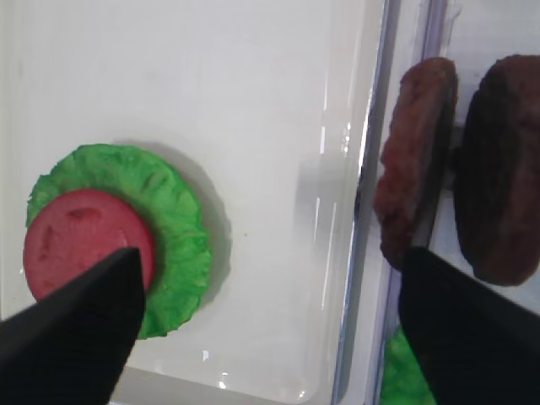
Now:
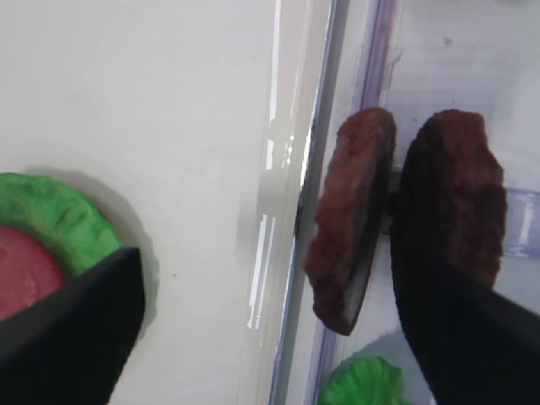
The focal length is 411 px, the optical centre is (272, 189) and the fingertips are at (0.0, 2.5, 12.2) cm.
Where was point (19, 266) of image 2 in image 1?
[112, 225]
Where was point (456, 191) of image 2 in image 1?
[520, 124]
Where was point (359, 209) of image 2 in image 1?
[424, 148]
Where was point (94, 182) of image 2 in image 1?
[171, 151]
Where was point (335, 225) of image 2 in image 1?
[401, 163]
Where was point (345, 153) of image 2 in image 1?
[409, 97]
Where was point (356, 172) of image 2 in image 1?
[421, 113]
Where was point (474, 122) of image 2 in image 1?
[538, 63]
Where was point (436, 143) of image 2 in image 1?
[500, 86]
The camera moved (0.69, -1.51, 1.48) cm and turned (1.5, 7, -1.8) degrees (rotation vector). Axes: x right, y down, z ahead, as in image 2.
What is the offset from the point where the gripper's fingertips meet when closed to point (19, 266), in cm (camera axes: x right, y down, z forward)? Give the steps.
Same point in image 1: (112, 225)
Lens distortion: small
With the camera's turn undone = (112, 225) rotated by (-1.5, -7, 1.8) degrees = (49, 232)
Parallax in y = 232 - 266 = -34 px
Pixels from centre = 232 - 189 = 43 px
Depth = (focal length × move down - pixels from centre × move ahead) / parallax = (411 × (-1.51) - 43 × 1.48) / (-34) = (-620.61 - 63.64) / (-34) = -684.25 / (-34) = 20.1 cm
Right of the camera ≈ -12.2 cm
Down from the camera ≈ 3.7 cm
From the fingertips = (right, down, depth) - fingertips = (-12.2, 3.7, 20.1) - (0.0, 2.5, 12.2) = (-12.2, 1.2, 7.9) cm
Would closing now pinch that exact spot? no
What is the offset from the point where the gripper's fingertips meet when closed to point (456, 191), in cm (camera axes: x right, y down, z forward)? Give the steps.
Same point in image 1: (520, 124)
Lens distortion: small
With the camera's turn undone = (520, 124) rotated by (-1.5, -7, 1.8) degrees = (457, 145)
Parallax in y = 145 - 191 = -46 px
Pixels from centre = 145 - 189 = -44 px
Depth = (focal length × move down - pixels from centre × move ahead) / parallax = (411 × (-1.51) - (-44) × 1.48) / (-46) = (-620.61 - (-65.12)) / (-46) = -555.49 / (-46) = 12.1 cm
Right of the camera = (x - centre x) × depth / focal length = (456 - 272) × 12.1 / 411 = 5.4 cm
Down from the camera = (y - centre y) × depth / focal length = (191 - 189) × 12.1 / 411 = 0.1 cm
From the fingertips = (right, down, depth) - fingertips = (5.4, 0.1, 12.1) - (0.0, 2.5, 12.2) = (5.4, -2.4, -0.1) cm
Would closing now pinch that exact spot? no
